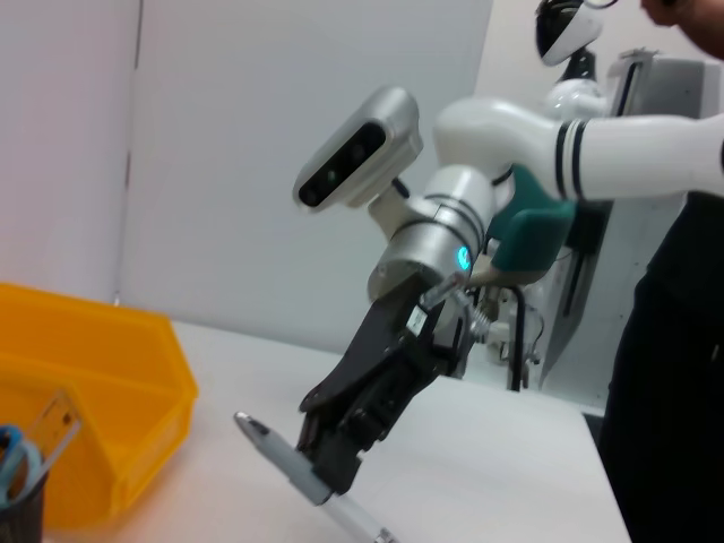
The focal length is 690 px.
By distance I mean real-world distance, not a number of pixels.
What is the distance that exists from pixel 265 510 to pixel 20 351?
244 mm

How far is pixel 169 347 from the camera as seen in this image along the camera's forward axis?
22.18 inches

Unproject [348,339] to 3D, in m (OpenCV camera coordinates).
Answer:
(-0.006, 0.085, 0.886)

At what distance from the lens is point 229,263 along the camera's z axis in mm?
877

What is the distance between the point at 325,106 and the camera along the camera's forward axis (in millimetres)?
811

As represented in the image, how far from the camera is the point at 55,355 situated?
1.892ft

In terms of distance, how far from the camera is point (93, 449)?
1.459ft

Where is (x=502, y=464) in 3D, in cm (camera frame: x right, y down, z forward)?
(14.3, 18.3, 66.7)

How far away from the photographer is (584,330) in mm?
2048

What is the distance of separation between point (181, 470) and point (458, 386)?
0.37m

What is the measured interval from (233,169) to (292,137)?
0.08m

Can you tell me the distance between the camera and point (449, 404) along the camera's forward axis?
77.7 cm

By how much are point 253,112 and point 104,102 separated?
0.17 m

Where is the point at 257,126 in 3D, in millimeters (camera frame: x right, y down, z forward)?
(-115, -178, 826)

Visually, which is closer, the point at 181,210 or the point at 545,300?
the point at 181,210

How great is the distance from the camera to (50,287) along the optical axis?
0.74m

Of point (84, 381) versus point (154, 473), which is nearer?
point (154, 473)

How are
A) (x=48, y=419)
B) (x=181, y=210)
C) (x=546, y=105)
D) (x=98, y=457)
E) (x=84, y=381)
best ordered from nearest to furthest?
(x=48, y=419) < (x=98, y=457) < (x=84, y=381) < (x=181, y=210) < (x=546, y=105)

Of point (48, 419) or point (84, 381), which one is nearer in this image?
point (48, 419)

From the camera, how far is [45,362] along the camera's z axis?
0.58 m

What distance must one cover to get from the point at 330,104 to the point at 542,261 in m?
0.82

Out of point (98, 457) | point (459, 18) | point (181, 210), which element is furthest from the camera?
point (181, 210)

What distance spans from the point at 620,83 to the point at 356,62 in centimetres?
141.4
